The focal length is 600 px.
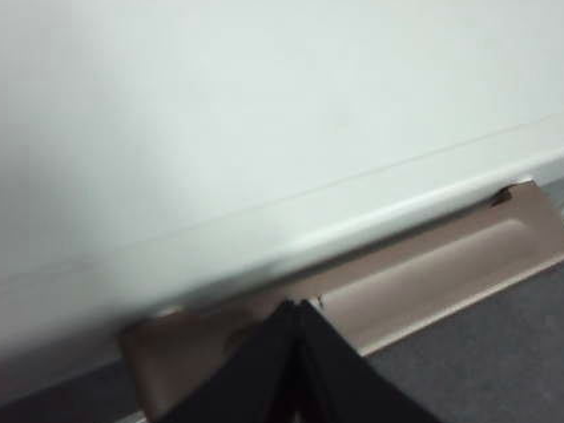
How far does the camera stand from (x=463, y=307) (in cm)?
16.1

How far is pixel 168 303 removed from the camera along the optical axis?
0.429 ft

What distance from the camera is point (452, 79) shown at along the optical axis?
0.18 meters

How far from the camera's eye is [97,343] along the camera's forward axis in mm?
133

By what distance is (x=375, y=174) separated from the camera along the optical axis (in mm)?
155

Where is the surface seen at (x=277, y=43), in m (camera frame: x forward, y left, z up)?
(0.169, 0.001, 0.047)

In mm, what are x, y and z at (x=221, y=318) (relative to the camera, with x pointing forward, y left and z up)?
(138, 14, -24)

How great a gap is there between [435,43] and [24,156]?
0.12 meters

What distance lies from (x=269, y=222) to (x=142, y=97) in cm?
4.4

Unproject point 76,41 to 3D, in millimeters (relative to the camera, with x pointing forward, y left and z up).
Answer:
(150, 51, 42)

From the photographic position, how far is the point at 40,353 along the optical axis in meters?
0.12

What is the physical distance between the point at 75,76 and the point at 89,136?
0.70 inches

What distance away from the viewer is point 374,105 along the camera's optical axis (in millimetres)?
167

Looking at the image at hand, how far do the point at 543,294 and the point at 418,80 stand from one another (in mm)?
287

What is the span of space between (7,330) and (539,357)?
35.2 centimetres

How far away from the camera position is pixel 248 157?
0.15 m

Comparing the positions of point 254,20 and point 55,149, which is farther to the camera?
point 254,20

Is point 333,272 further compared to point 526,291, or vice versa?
point 526,291

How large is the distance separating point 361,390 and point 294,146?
76 millimetres

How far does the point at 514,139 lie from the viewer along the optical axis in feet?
0.58

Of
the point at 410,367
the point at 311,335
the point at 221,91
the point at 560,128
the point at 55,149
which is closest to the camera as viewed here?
the point at 311,335

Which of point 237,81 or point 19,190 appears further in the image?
point 237,81

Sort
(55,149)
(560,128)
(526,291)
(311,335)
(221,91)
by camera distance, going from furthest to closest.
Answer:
(526,291) → (560,128) → (221,91) → (55,149) → (311,335)
